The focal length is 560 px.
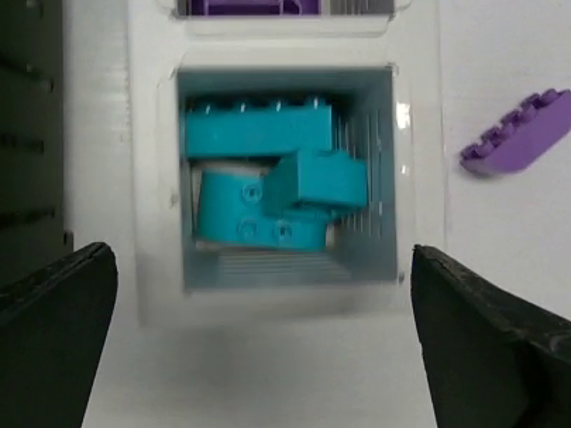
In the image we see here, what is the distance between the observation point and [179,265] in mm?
185

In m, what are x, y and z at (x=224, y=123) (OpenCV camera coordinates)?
(-0.027, -0.040, 0.242)

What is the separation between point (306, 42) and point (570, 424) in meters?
0.146

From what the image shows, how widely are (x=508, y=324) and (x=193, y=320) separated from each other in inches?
4.65

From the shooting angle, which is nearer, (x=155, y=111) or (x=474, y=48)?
(x=155, y=111)

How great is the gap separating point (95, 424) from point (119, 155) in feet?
0.501

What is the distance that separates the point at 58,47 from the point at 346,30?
0.162 meters

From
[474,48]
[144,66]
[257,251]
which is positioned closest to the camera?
[144,66]

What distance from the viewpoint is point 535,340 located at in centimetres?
8.4

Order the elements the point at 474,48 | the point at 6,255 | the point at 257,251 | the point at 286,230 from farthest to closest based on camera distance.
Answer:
the point at 474,48 → the point at 257,251 → the point at 286,230 → the point at 6,255

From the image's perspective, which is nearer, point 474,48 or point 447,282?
point 447,282

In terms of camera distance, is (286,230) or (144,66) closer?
(144,66)

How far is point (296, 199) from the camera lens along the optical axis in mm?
216

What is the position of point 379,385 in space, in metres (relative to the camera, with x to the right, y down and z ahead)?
(0.056, 0.101, 0.331)

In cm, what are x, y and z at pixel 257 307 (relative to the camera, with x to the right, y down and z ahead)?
(-1.0, 3.1, 18.8)

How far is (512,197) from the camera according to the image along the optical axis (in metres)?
0.333

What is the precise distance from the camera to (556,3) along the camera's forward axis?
12.94 inches

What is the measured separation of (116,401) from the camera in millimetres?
315

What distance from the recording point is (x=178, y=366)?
1.042 feet

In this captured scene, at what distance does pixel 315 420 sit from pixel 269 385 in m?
0.034

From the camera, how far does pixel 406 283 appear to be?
0.638ft

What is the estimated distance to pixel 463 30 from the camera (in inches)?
12.74

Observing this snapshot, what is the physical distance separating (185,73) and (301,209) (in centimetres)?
8.3
